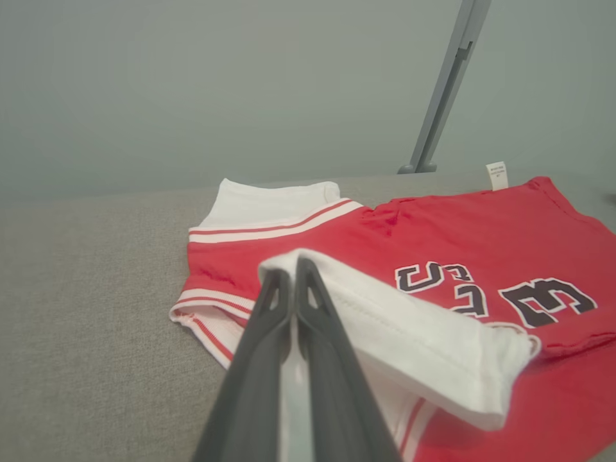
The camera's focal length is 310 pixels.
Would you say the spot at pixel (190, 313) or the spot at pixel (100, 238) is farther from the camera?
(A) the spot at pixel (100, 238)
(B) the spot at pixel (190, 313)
A
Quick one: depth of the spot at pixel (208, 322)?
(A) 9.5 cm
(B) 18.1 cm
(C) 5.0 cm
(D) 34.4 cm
B
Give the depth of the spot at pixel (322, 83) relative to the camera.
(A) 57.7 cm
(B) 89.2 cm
A
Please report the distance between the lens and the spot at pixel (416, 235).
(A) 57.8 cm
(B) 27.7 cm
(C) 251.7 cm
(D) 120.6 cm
B
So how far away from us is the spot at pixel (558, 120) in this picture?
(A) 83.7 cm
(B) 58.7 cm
A
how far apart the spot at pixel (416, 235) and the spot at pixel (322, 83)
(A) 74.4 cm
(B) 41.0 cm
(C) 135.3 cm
B
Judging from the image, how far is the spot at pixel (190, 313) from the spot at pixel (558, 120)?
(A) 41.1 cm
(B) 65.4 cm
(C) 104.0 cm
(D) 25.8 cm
C
